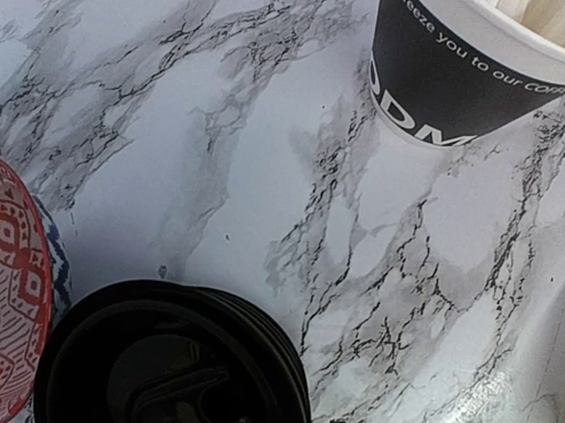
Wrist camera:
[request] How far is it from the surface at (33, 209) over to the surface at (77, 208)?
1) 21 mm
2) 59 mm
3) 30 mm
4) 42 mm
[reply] 2) 59 mm
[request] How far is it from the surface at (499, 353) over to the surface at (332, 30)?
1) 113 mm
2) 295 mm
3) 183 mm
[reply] 3) 183 mm
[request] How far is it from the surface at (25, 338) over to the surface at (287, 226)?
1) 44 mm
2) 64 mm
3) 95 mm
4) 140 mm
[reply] 4) 140 mm
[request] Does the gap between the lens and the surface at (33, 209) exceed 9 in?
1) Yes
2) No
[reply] 2) No
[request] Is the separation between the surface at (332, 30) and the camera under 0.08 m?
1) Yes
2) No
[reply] 2) No
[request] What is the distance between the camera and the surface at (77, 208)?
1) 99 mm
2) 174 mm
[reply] 2) 174 mm
